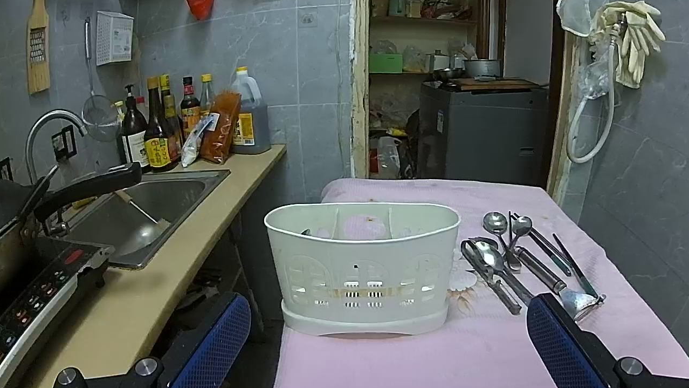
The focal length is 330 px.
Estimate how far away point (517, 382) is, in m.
0.275
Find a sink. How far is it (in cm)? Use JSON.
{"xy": [146, 203], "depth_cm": 70.8}
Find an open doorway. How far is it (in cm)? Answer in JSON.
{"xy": [460, 41], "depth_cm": 206.6}
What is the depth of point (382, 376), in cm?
28.9
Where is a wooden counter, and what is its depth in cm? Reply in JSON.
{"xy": [142, 294], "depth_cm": 34.3}
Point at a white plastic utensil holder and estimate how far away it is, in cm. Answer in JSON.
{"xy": [363, 267], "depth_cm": 29.3}
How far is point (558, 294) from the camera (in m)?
0.389
